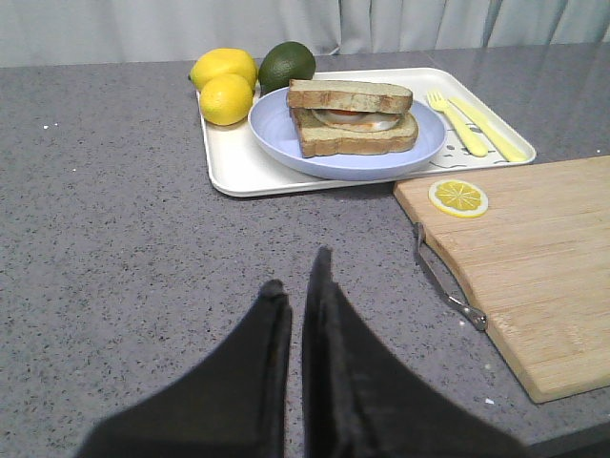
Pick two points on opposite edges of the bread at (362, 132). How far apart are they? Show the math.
True size ≈ 13.8 cm
Opposite edges: (296, 132), (417, 132)
Size in pixels = 417 - 296 = 121 px
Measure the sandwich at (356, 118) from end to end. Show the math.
True size ≈ 14.7 cm
Opposite edges: (292, 118), (415, 118)
Size in pixels = 415 - 292 = 123 px
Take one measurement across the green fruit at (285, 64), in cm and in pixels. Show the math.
True size ≈ 7.6 cm
Opposite edges: (259, 73), (313, 55)
Size in pixels = √((313 - 259)² + (73 - 55)²) = 57 px
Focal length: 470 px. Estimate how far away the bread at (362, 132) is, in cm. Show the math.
Distance = focal length × true size / size in pixels = 470 × 13.8 / 121 = 53.6 cm
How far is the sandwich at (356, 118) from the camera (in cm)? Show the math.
Distance = focal length × true size / size in pixels = 470 × 14.7 / 123 = 56.2 cm
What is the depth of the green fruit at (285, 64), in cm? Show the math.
Distance = focal length × true size / size in pixels = 470 × 7.6 / 57 = 62.7 cm
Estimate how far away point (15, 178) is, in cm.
47.6
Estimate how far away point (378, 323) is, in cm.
36.4
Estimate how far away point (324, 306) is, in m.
0.100
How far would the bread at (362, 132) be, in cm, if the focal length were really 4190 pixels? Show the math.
Distance = focal length × true size / size in pixels = 4190 × 13.8 / 121 = 477.9 cm
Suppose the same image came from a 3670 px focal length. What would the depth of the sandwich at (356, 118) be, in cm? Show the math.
Distance = focal length × true size / size in pixels = 3670 × 14.7 / 123 = 438.6 cm
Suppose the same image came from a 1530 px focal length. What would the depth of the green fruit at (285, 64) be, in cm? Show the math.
Distance = focal length × true size / size in pixels = 1530 × 7.6 / 57 = 204.0 cm
